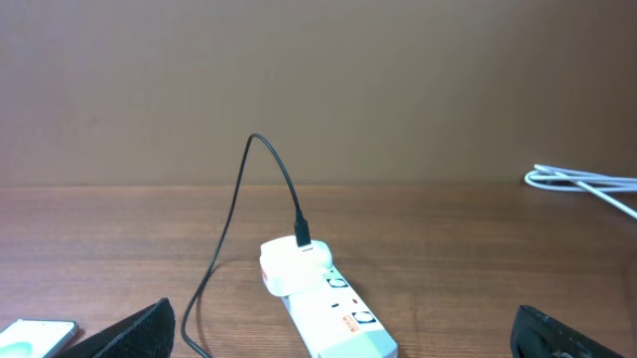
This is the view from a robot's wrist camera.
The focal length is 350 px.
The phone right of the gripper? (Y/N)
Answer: N
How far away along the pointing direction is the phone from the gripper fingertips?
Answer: Approx. 0.161 m
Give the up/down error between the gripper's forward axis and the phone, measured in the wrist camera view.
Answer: Down 0.183 m
